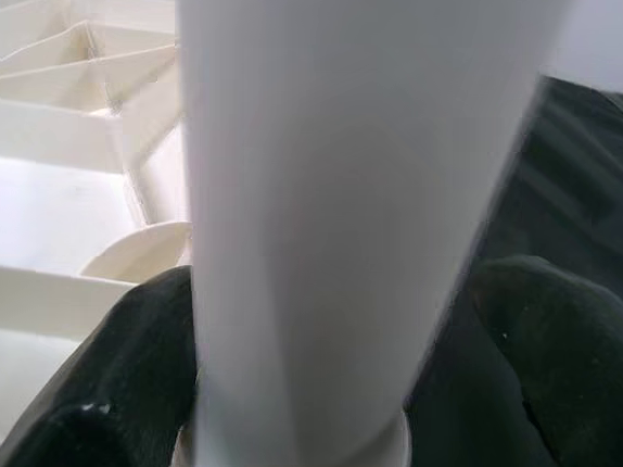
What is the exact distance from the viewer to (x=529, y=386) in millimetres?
77

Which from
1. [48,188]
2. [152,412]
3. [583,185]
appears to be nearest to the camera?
[152,412]

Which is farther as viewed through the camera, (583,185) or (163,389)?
(583,185)

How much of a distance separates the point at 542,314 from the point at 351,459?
40 mm

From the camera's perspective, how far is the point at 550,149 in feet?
1.237

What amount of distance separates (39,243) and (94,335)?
153 mm

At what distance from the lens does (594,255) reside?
0.265 meters

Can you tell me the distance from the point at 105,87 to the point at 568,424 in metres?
0.355

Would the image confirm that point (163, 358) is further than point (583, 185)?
No

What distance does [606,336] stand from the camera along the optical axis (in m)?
0.063

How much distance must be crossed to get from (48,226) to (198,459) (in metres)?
0.170

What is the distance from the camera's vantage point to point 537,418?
75 millimetres

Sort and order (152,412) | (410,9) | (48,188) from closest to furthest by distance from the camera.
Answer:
(410,9) → (152,412) → (48,188)

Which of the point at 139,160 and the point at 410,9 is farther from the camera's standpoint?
the point at 139,160

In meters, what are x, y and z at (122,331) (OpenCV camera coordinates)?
(-0.028, 0.014, 0.064)

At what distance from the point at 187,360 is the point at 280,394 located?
0.67 inches

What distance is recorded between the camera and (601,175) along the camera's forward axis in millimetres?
354

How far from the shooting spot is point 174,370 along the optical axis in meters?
0.066

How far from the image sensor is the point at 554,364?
71 mm

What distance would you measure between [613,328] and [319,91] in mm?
55

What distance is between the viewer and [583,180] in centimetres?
34.2

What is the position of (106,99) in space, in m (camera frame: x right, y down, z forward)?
(-0.150, -0.098, 0.321)

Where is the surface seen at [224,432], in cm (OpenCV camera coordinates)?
(-1.4, 3.2, 7.0)
